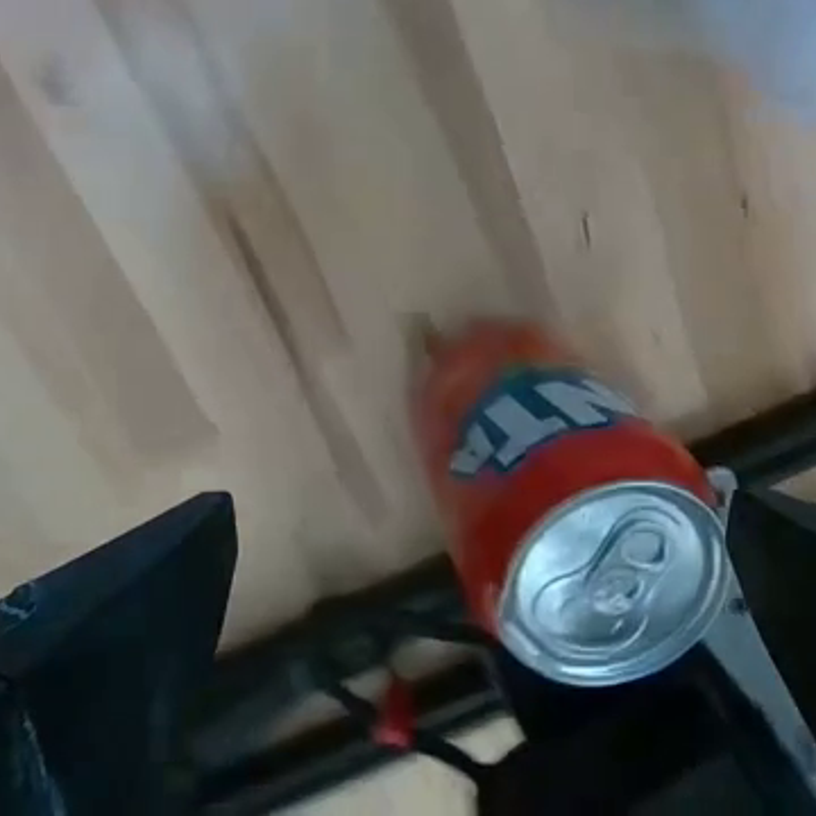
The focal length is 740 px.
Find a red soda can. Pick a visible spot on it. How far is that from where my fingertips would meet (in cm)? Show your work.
Where the fingertips would meet: at (500, 531), depth ≈ 10.9 cm
Red soda can: at (574, 495), depth ≈ 15.7 cm
Forward = object depth - fingertip depth = 15.7 - 10.9 = 4.8 cm
Right of the fingertips ≈ 2.0 cm
Down from the fingertips ≈ 0.1 cm
Distance = sqrt(forward^2 + right^2 + down^2) = sqrt(4.8^2 + 2.0^2 + 0.1^2) = 5.2 cm
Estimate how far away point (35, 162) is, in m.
0.224
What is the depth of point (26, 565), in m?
0.272
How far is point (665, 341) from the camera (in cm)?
28.1
